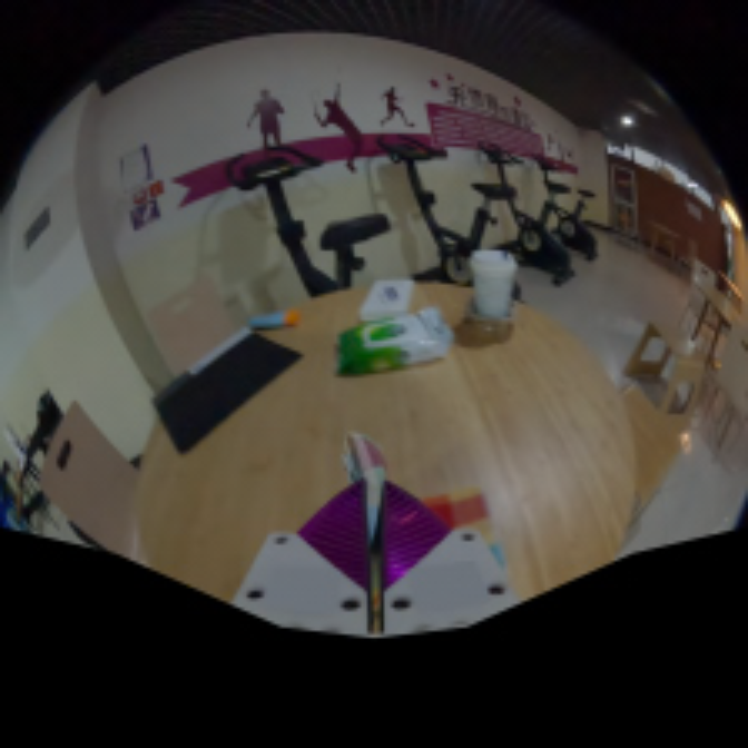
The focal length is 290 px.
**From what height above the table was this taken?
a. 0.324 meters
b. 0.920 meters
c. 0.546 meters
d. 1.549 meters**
a. 0.324 meters

